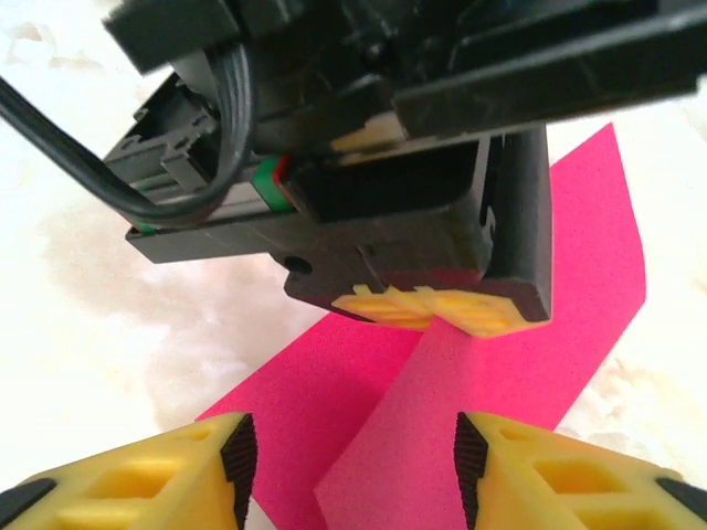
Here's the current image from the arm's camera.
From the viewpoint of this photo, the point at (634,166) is 26 cm away.
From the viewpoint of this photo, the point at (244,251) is 8 cm away.
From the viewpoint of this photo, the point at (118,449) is 7 cm away.
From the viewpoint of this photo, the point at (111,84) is 20 cm away.
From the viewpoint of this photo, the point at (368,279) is 8 cm away.
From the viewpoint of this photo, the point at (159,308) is 16 cm away.
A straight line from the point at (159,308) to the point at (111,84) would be 11 cm long.
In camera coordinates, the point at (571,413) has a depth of 18 cm.
